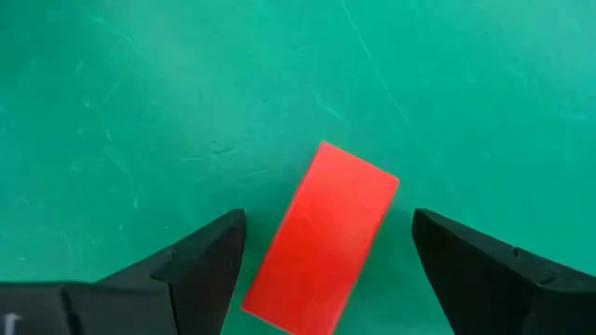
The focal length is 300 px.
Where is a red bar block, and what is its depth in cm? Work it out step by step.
Position in the image: (325, 236)
Endpoints: (280, 224), (363, 263)
Size in the image = sqrt((363 - 280)^2 + (263 - 224)^2) = 92 px
Physical size: about 2.8 cm
Distance from the camera = focal length * physical size / size in the image = 300 * 2.8 / 92 = 9.1 cm
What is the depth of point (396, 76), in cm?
10.9
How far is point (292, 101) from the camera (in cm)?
10.7
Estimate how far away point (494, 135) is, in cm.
10.9
